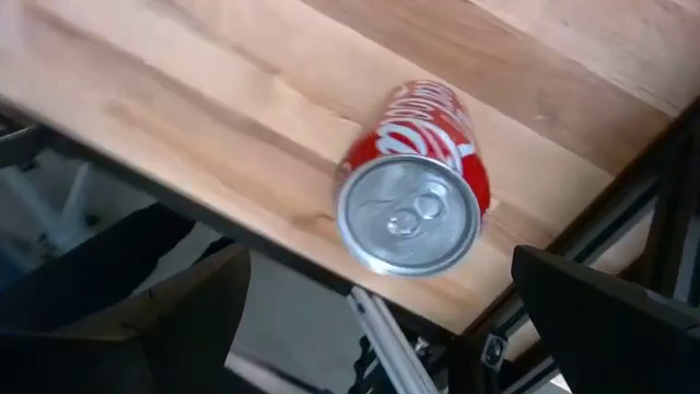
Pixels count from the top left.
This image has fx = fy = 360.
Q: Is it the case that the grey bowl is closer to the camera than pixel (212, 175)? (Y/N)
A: Grey bowl not visible.
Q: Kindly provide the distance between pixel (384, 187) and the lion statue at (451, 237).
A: Not in frame.
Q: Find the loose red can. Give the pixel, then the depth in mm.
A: (413, 208), 126 mm
